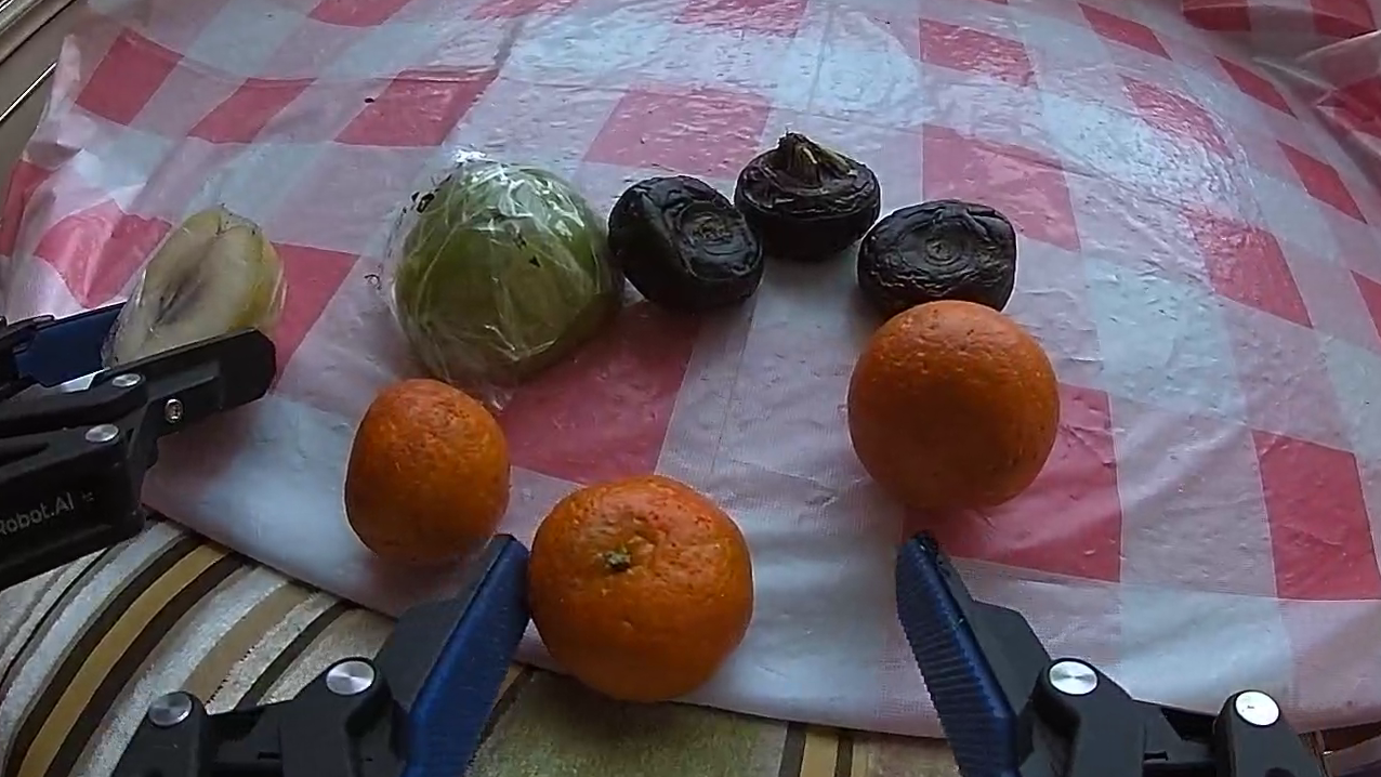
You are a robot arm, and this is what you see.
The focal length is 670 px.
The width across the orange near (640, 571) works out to 1.5 inches.
